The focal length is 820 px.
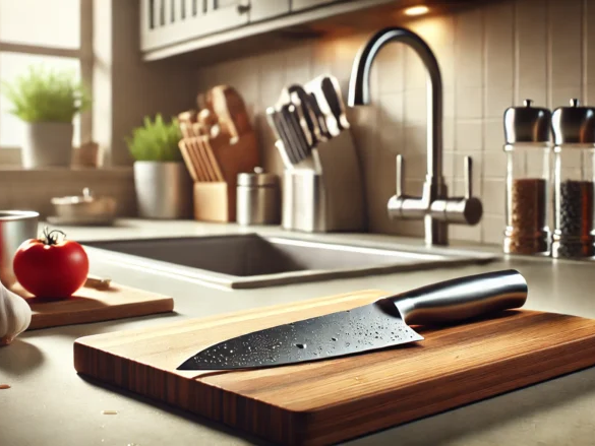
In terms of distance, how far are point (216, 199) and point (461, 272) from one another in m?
1.19

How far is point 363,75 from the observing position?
4.86ft

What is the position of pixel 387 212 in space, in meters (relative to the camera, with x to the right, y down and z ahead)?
(0.22, -0.03, 2.06)

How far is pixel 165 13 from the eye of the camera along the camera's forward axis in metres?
2.52

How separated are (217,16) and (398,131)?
0.61 m

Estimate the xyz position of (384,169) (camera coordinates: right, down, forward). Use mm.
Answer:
(220, -135, 2057)

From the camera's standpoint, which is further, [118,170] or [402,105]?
[118,170]

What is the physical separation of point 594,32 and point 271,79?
110cm

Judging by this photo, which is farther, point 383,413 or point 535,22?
point 535,22

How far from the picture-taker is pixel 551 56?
1.64 metres

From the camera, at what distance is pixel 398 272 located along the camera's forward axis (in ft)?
4.23

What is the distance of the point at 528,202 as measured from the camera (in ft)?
4.92

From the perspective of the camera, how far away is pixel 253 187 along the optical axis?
2.24 meters

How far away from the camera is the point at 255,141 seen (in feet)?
8.13

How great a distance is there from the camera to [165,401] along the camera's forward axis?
0.59 metres

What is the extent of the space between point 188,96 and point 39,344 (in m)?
2.17

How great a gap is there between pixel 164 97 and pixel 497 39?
138 centimetres

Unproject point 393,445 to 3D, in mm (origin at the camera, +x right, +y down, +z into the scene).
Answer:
(59, 138, 508)

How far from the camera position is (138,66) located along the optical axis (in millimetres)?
2758

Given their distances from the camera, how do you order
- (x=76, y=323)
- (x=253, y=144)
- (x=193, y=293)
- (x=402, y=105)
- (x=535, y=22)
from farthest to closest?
(x=253, y=144) > (x=402, y=105) > (x=535, y=22) > (x=193, y=293) > (x=76, y=323)

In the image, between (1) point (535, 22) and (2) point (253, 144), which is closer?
(1) point (535, 22)

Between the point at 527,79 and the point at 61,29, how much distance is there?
178 centimetres

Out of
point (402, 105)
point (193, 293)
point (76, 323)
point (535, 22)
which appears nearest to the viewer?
point (76, 323)
